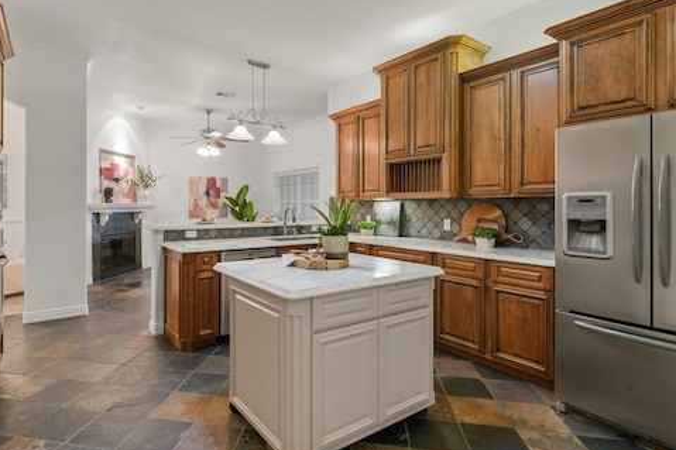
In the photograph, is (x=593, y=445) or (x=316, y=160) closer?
(x=593, y=445)

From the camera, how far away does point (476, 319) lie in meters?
3.24

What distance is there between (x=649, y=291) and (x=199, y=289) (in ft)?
9.97

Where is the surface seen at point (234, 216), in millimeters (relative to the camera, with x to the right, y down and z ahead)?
(-1926, -164, 6921)

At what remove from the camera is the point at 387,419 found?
2.15m

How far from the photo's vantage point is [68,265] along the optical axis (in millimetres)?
3897

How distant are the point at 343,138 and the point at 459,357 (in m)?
2.79

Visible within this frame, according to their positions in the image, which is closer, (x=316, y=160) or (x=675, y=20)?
(x=675, y=20)

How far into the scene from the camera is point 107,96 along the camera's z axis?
18.0ft

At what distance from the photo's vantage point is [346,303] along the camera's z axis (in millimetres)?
1905

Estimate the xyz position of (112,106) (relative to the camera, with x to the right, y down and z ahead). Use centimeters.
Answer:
(-383, -201, 602)

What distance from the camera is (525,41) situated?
11.3 feet

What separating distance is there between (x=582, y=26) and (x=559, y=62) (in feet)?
0.78

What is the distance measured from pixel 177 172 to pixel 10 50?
5533 millimetres

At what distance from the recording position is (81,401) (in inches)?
93.1

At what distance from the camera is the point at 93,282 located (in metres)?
5.74

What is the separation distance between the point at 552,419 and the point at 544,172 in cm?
169

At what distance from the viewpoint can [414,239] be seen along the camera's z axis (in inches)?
170

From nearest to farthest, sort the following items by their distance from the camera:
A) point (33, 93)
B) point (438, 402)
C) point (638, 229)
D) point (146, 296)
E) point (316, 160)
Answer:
point (638, 229)
point (438, 402)
point (33, 93)
point (146, 296)
point (316, 160)

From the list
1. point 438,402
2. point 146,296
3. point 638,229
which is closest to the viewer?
point 638,229

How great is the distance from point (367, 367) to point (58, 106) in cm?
409

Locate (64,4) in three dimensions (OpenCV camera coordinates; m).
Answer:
(-2.25, -1.81, 2.84)

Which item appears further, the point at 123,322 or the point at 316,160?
the point at 316,160
